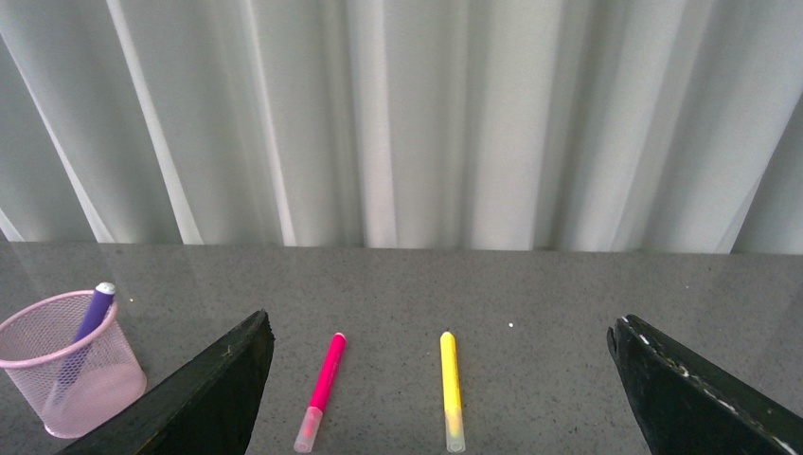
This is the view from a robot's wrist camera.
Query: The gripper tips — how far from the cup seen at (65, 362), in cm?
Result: approx 37.9 centimetres
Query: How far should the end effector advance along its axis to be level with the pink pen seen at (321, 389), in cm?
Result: About 19.5 centimetres, forward only.
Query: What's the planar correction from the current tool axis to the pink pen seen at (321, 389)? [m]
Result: Move the gripper 0.088 metres to the left and 0.265 metres down.
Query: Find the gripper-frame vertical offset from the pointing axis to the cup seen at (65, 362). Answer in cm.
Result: For the arm to point straight at the cup seen at (65, 362), its up/down shift in the gripper's frame is 19.3 centimetres down.
